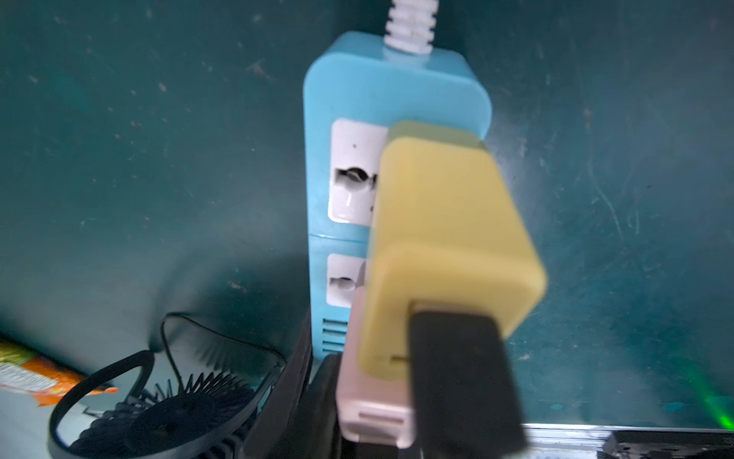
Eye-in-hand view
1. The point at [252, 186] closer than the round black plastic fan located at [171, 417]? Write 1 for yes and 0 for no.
1
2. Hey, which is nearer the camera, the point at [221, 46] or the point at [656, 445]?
Of the point at [656, 445] and the point at [221, 46], the one nearer the lens is the point at [221, 46].
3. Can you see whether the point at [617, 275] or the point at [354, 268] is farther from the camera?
Between the point at [617, 275] and the point at [354, 268], the greater distance from the camera belongs to the point at [617, 275].
